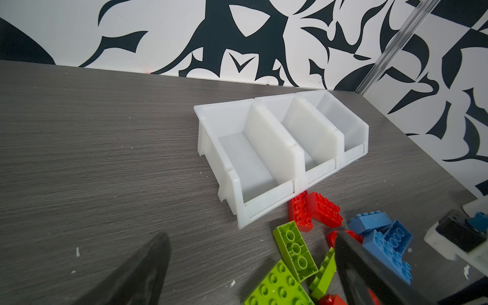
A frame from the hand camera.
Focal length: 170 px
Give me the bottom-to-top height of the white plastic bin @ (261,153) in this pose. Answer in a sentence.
I'd say 3.3 inches.
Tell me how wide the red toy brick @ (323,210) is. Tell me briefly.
Maybe 1.4 inches.
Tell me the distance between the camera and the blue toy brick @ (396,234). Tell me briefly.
Maybe 11.2 inches.
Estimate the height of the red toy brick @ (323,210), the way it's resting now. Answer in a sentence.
It stands 1.4 inches high.
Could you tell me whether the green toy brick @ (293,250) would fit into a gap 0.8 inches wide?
no
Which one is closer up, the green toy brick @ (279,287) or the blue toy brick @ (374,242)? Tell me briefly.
Should be the green toy brick.
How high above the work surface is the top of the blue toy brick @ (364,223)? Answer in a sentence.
Its top is 1.2 inches up.
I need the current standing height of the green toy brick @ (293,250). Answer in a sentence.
It stands 1.0 inches high.
